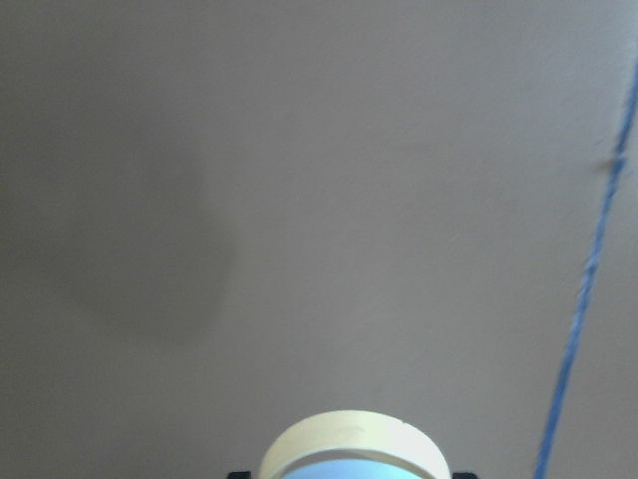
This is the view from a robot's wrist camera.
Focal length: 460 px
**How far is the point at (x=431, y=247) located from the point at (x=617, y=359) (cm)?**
18.6 centimetres

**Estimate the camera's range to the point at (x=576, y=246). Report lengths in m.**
0.310 metres

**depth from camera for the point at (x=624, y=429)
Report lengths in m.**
0.363 metres

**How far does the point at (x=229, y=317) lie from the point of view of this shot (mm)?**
262 millimetres

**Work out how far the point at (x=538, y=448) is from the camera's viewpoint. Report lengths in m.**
0.347 metres

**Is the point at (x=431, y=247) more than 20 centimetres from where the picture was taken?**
Yes

